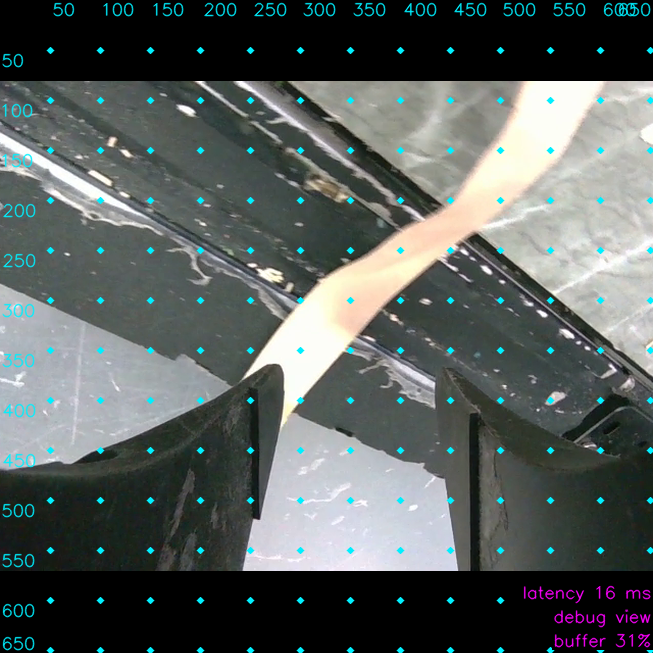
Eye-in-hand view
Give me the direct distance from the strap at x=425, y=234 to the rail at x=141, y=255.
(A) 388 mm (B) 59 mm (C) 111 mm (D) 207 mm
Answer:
(C)
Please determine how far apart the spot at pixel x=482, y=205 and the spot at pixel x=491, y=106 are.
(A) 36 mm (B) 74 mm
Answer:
(A)
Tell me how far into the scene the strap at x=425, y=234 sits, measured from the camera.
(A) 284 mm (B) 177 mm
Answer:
(B)
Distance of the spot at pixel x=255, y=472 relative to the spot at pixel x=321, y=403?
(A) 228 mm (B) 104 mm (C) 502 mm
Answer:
(B)
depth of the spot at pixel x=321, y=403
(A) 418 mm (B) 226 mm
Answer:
(B)
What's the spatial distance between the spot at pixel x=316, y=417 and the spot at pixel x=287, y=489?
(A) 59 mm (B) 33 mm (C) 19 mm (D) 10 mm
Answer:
(A)
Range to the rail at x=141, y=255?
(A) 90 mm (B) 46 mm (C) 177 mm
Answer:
(C)
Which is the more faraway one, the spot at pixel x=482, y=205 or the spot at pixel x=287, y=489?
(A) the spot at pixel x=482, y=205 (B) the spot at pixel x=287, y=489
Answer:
(B)
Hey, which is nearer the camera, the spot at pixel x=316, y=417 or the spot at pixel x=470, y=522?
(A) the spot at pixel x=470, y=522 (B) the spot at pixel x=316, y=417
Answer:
(A)
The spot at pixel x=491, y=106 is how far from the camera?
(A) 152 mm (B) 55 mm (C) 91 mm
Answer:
(A)
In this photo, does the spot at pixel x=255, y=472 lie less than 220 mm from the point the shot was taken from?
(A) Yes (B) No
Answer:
(A)
